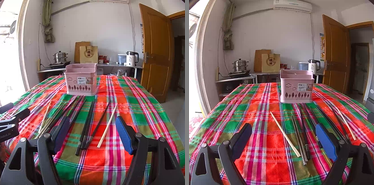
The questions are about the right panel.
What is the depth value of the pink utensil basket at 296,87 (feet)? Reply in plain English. About 1.2 feet from the camera.
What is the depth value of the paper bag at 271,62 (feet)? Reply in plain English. About 4.7 feet from the camera.
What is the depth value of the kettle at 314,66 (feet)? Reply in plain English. About 4.3 feet from the camera.
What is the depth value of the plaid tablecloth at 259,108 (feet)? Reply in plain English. About 1.1 feet from the camera.
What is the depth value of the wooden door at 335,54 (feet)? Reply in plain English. About 4.3 feet from the camera.
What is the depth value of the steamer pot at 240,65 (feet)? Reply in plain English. About 4.4 feet from the camera.
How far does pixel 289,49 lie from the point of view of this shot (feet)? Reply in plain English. Close to 5.4 feet.
